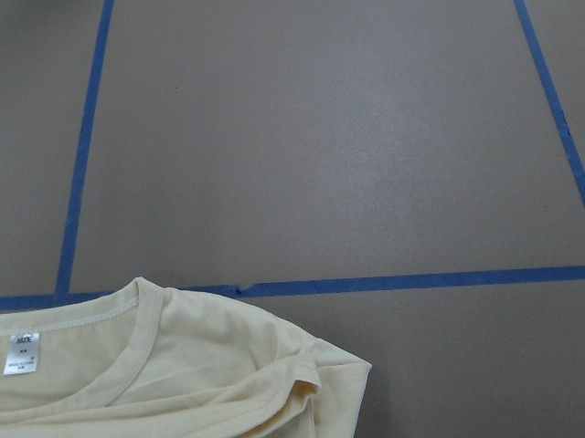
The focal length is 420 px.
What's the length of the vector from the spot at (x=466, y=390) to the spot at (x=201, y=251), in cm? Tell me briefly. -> distance from the spot at (x=466, y=390) to the spot at (x=201, y=251) is roughly 20.4 cm
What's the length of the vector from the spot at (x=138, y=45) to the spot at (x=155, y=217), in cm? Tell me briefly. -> distance from the spot at (x=138, y=45) to the spot at (x=155, y=217) is roughly 18.1 cm
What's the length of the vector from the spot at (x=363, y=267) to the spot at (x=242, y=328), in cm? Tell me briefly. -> distance from the spot at (x=363, y=267) to the spot at (x=242, y=328) is roughly 9.6 cm
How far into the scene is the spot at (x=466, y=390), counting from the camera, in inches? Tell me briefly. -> Seen from the camera, the spot at (x=466, y=390) lies at a depth of 10.7 in.
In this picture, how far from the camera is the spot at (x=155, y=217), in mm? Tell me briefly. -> The spot at (x=155, y=217) is at a depth of 326 mm.
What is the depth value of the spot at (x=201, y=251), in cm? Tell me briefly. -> In this image, the depth of the spot at (x=201, y=251) is roughly 31.4 cm.
